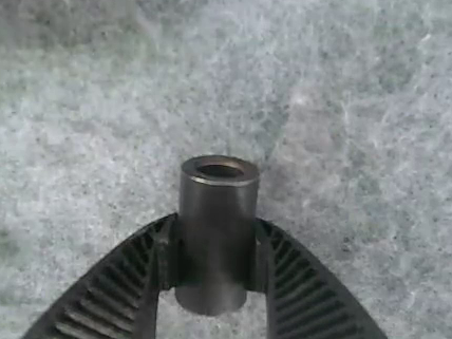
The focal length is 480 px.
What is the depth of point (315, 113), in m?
0.127
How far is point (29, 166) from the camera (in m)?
0.129
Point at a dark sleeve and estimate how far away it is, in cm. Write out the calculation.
Position in the image: (219, 203)
Opposite edges: (214, 315), (217, 155)
Apparent size = √((217 - 214)² + (315 - 155)²) = 160 px
Physical size ≈ 3.9 cm
Distance from the camera = focal length × physical size / apparent size = 480 × 3.9 / 160 = 11.7 cm
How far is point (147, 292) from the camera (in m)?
0.099
